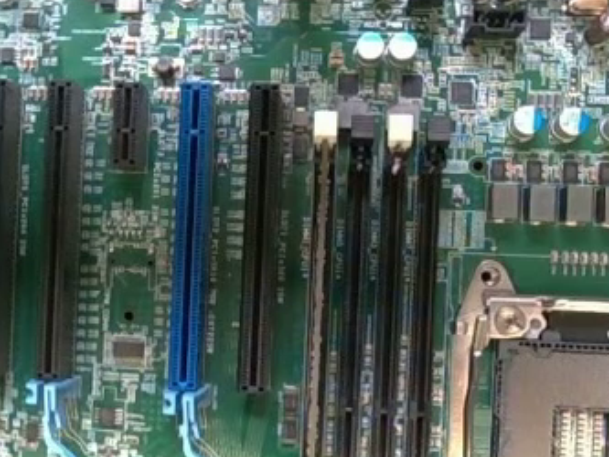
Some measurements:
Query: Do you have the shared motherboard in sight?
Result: Yes
